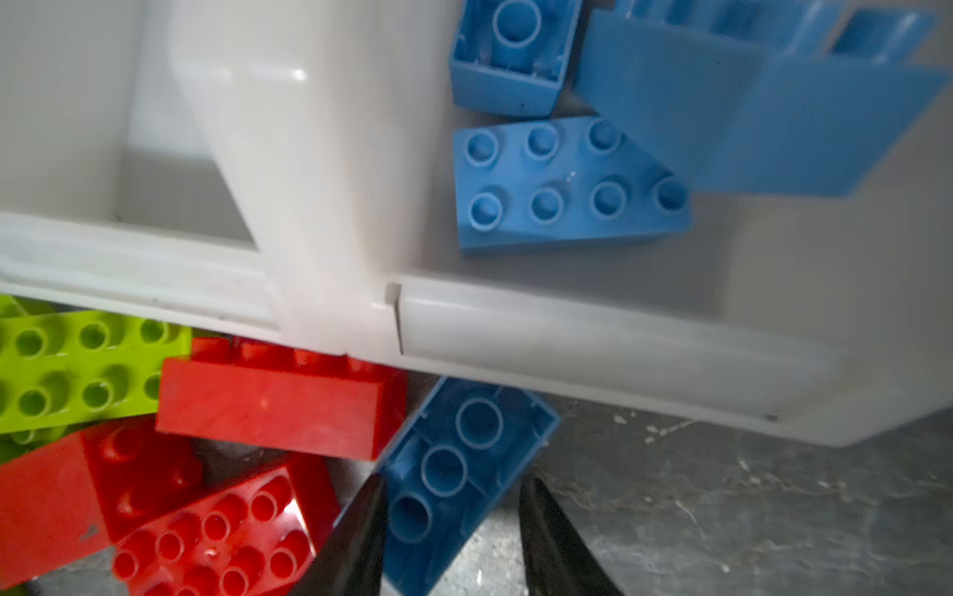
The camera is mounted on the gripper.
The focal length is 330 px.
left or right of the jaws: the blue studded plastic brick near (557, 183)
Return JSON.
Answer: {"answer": "right"}
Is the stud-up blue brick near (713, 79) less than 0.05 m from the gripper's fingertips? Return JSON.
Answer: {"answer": false}
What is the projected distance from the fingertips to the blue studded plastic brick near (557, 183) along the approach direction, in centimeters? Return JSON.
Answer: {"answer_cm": 3.1}
